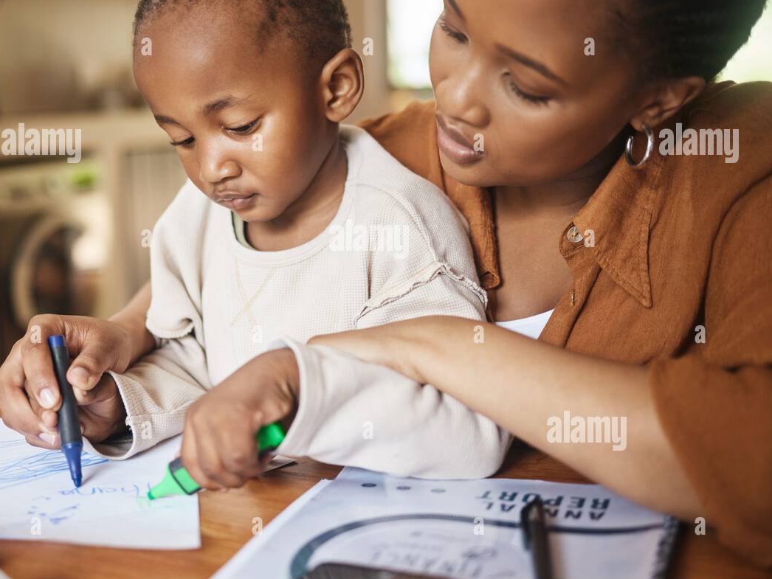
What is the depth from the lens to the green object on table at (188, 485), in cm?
64.6
